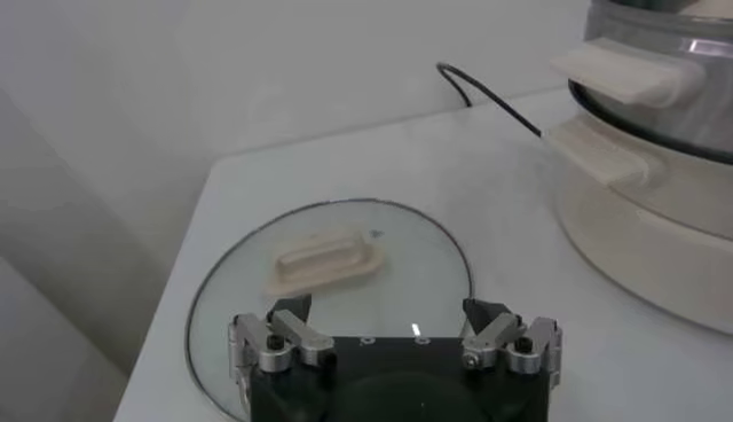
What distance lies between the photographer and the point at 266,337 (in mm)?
162

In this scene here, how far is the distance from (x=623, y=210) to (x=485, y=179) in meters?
0.20

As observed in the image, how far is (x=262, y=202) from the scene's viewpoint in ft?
1.71

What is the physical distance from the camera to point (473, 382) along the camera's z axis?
140 millimetres

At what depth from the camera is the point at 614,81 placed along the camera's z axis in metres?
0.22

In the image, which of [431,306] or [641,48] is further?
[431,306]

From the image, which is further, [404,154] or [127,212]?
[127,212]

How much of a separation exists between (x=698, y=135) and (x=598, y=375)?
0.585 ft

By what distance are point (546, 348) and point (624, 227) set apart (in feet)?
0.67

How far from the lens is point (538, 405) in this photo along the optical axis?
0.446 ft

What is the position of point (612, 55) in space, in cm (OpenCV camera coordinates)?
(16.1, -10.4, 24.7)

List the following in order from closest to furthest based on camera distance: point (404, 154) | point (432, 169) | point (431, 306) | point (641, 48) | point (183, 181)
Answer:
point (641, 48)
point (431, 306)
point (432, 169)
point (404, 154)
point (183, 181)

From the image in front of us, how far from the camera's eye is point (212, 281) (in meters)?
0.41

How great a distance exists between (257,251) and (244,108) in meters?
0.28

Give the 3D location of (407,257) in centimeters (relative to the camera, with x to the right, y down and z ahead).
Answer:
(4.0, 4.6, 39.3)

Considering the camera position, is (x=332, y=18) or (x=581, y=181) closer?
(x=581, y=181)

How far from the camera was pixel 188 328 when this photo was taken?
0.36 metres

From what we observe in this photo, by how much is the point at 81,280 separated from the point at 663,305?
36.48 inches

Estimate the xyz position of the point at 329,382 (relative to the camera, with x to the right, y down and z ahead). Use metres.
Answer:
(-0.015, 0.063, 0.140)

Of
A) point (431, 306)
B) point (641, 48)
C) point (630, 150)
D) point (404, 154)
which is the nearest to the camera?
point (641, 48)

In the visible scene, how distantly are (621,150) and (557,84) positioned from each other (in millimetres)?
483

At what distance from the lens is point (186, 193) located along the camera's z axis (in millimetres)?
676

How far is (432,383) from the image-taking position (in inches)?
5.40
